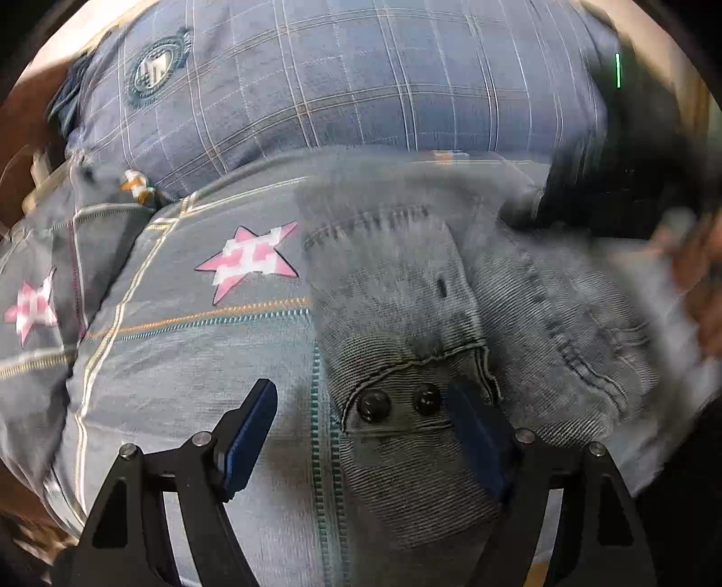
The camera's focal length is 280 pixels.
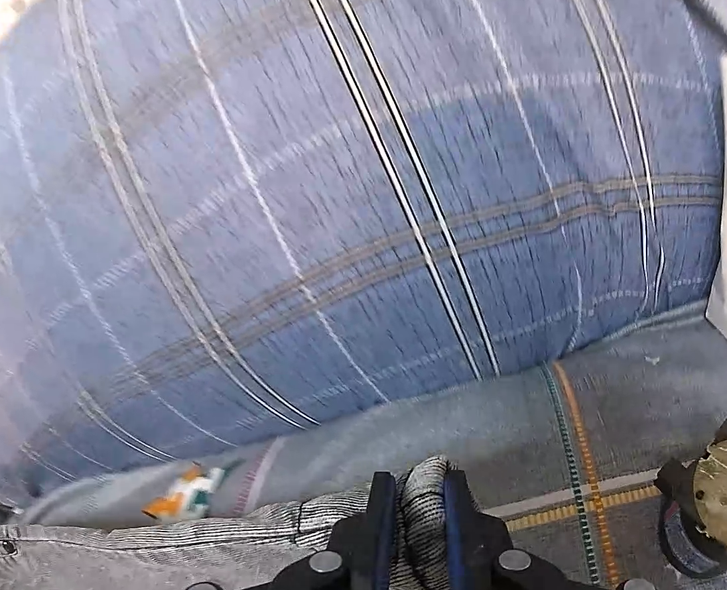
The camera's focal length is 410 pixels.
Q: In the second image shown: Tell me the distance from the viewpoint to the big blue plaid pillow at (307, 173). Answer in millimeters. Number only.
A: 212
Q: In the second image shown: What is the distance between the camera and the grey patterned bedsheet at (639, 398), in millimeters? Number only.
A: 217
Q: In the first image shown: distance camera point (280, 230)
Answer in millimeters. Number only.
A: 243
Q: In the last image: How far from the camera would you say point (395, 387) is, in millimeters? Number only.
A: 284
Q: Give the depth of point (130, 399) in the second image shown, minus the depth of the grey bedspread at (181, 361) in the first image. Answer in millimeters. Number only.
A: 116
